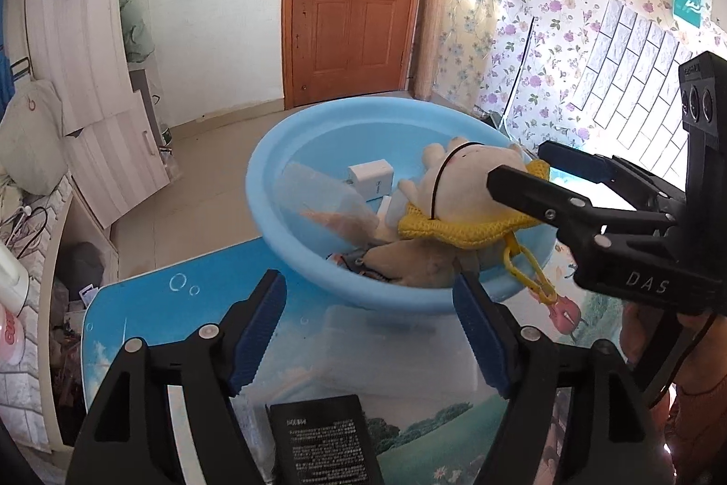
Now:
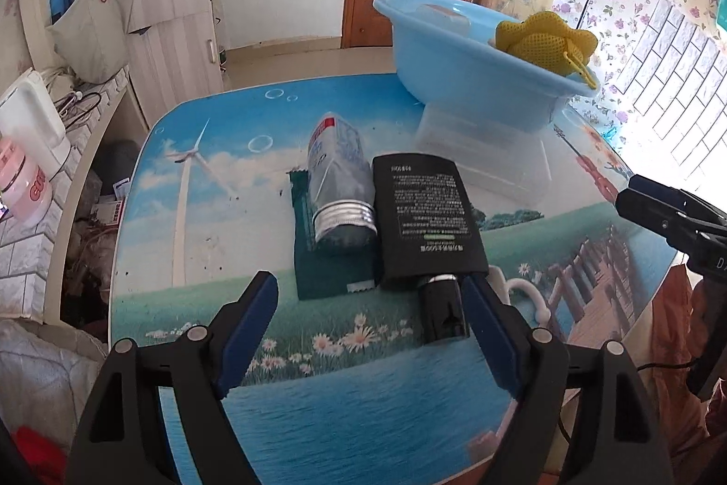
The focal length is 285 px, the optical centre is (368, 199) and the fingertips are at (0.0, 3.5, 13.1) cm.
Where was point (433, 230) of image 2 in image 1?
[331, 483]
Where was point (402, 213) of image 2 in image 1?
[301, 470]
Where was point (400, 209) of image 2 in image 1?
[298, 466]
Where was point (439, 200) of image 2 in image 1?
[337, 452]
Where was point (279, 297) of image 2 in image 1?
out of view
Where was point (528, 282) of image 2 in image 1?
out of view
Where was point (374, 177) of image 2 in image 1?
[272, 429]
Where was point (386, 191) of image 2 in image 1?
[285, 445]
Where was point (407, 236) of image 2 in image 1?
out of view
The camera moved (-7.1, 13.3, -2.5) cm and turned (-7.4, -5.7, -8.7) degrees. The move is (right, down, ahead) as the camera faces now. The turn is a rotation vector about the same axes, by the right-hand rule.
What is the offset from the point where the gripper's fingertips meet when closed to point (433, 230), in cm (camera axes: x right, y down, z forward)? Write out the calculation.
Same point in image 1: (331, 483)
Lens distortion: too large to triangulate
Estimated depth ≈ 15.3 cm
Right of the camera = (x − centre x) × depth / focal length = (433 − 368) × 15.3 / 285 = 3.5 cm
Down from the camera = (y − centre y) × depth / focal length = (230 − 199) × 15.3 / 285 = 1.7 cm
From the fingertips = (right, down, depth) − fingertips = (3.5, 1.7, 15.3) − (0.0, 3.5, 13.1) = (3.5, -1.8, 2.2) cm
If I closed now, would that point be between the fingertips? no
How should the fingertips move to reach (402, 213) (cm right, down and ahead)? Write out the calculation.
Same point in image 1: (301, 470)
Lens distortion: too large to triangulate
Estimated depth ≈ 15.9 cm
Right of the camera = (x − centre x) × depth / focal length = (402 − 368) × 15.9 / 285 = 1.9 cm
Down from the camera = (y − centre y) × depth / focal length = (213 − 199) × 15.9 / 285 = 0.8 cm
From the fingertips = (right, down, depth) − fingertips = (1.9, 0.8, 15.9) − (0.0, 3.5, 13.1) = (1.9, -2.7, 2.8) cm
If I closed now, would that point be between the fingertips? no
